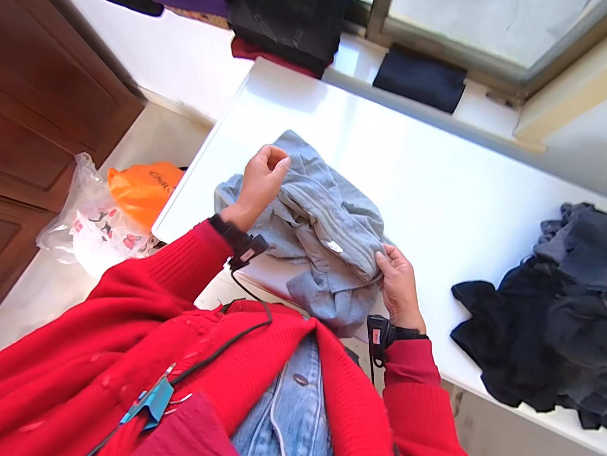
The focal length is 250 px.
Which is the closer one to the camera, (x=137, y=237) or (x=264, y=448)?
(x=264, y=448)

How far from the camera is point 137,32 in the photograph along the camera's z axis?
1.320m

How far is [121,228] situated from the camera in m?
1.316

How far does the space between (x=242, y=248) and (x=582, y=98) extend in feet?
2.692

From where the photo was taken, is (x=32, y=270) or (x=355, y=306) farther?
(x=32, y=270)

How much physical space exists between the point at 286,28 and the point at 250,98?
20.4 cm

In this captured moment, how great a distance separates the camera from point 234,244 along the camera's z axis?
41.7 cm

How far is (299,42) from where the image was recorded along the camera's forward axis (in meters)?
0.633

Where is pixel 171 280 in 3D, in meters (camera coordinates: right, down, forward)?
(-0.186, 0.074, 0.359)

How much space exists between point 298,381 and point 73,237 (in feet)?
4.584

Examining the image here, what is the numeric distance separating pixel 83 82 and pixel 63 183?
54.5cm

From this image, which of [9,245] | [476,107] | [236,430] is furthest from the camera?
[9,245]

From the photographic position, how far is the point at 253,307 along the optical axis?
498 millimetres

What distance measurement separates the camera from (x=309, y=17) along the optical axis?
23.44 inches

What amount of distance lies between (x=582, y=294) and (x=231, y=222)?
658 mm

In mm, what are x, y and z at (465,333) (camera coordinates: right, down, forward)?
(352, 229, 553)

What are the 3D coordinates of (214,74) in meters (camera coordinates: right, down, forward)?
(-0.492, -0.852, 1.414)

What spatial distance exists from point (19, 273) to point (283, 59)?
5.321 ft

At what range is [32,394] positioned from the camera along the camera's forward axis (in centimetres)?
16.5

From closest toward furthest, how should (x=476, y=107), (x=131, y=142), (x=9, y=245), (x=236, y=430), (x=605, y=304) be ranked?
(x=236, y=430) < (x=605, y=304) < (x=476, y=107) < (x=9, y=245) < (x=131, y=142)

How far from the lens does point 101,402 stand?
0.588 feet

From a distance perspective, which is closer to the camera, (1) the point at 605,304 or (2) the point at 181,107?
(1) the point at 605,304

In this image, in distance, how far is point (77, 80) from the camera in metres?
1.328
